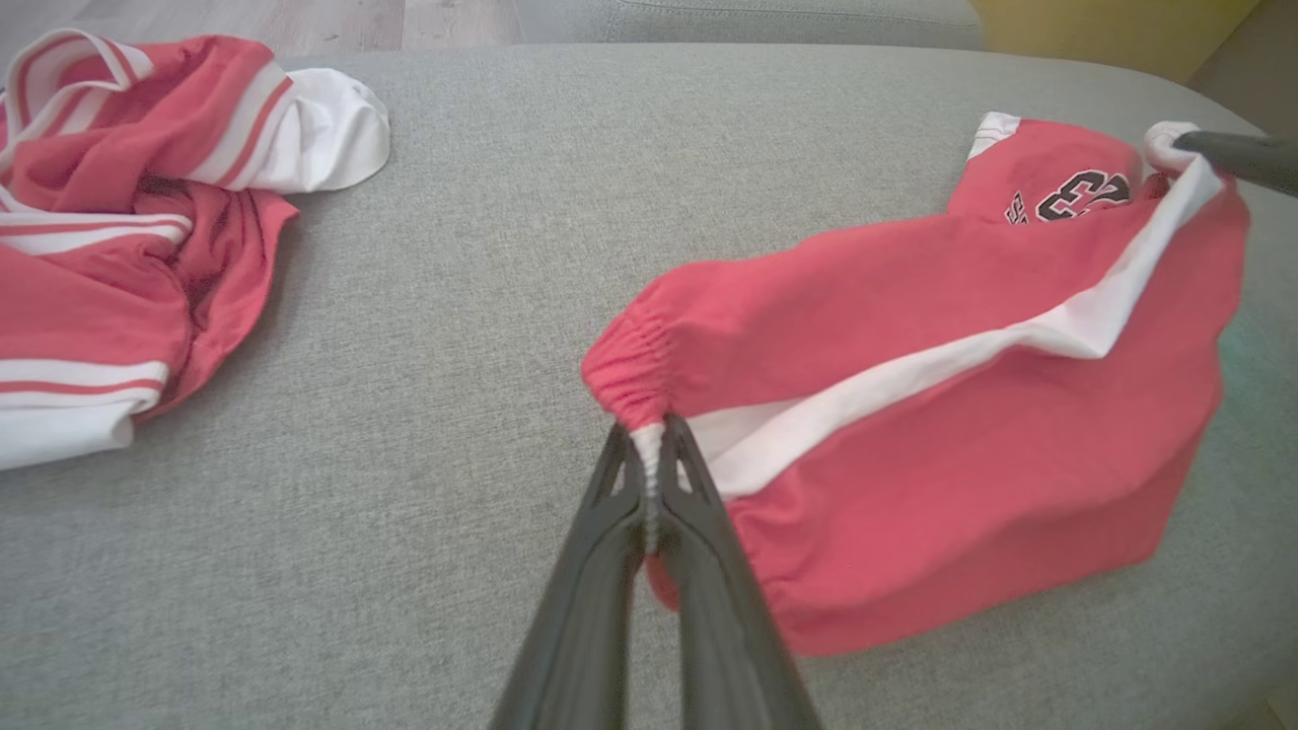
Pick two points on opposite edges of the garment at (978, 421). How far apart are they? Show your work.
Real size ≈ 12.9 cm
Endpoints: (880, 223), (1059, 584)
Apparent size = √((1059 - 880)² + (584 - 223)²) = 403 px
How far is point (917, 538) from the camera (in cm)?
12.0
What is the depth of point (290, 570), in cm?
14.2
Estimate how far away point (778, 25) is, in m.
0.548
